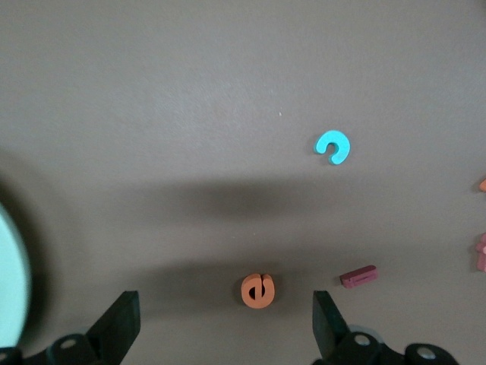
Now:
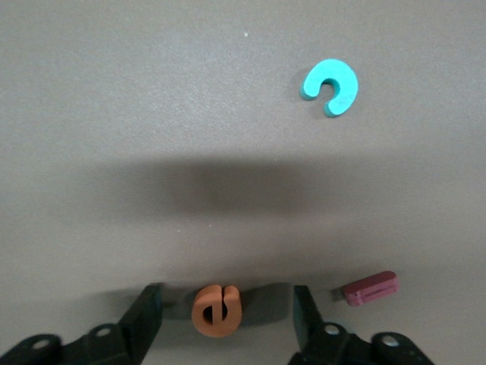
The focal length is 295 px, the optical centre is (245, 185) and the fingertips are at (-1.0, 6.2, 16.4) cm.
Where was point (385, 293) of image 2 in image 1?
[369, 280]
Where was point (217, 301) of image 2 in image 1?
[258, 284]
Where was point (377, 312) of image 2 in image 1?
[364, 293]
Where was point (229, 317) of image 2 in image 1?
[266, 294]
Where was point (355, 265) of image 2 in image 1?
[348, 260]
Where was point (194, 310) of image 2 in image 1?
[243, 289]
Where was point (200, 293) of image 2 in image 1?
[247, 278]
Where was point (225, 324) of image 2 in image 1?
[263, 299]
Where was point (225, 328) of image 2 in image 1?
[263, 302]
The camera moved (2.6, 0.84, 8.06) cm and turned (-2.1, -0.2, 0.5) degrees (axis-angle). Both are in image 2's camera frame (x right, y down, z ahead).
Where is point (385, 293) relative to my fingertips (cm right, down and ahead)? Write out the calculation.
Match in image 1: (369, 280)
Lens distortion: small
With the camera's turn undone = (369, 280) rotated by (2.1, 0.2, -0.5) degrees = (370, 267)
Shift in y = 267 − 293 = -26 px
Pixels from centre = 267 − 185 = 82 px
Depth = (focal length × move down − pixels from centre × move ahead) / shift = (295 × 0.84 − 82 × 8.06) / (-26) = (247.8 − 660.92) / (-26) = -413.12 / (-26) = 15.9 cm
Right of the camera = (x − centre x) × depth / focal length = (385 − 245) × 15.9 / 295 = 7.5 cm
Down from the camera = (y − centre y) × depth / focal length = (293 − 185) × 15.9 / 295 = 5.8 cm
Offset = (right, down, depth) − fingertips = (7.5, 5.8, 15.9) − (-1.0, 6.2, 16.4) = (8.5, -0.4, -0.5) cm
If I closed now, would that point be between the fingertips? no
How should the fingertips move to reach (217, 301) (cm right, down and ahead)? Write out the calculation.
Match in image 1: (258, 284)
Lens distortion: small
With the camera's turn undone = (258, 284) rotated by (2.1, 0.2, -0.5) degrees = (260, 272)
Shift in x = 260 − 217 = 43 px
Pixels from centre = 260 − 245 = 15 px
Depth = (focal length × move right − pixels from centre × move ahead) / shift = (295 × 2.6 − 15 × 8.06) / 43 = (767 − 120.9) / 43 = 646.1 / 43 = 15.0 cm
Right of the camera = (x − centre x) × depth / focal length = (217 − 245) × 15.0 / 295 = -1.4 cm
Down from the camera = (y − centre y) × depth / focal length = (301 − 185) × 15.0 / 295 = 5.9 cm
Offset = (right, down, depth) − fingertips = (-1.4, 5.9, 15.0) − (-1.0, 6.2, 16.4) = (-0.4, -0.3, -1.4) cm
If I closed now, would that point be between the fingertips? yes
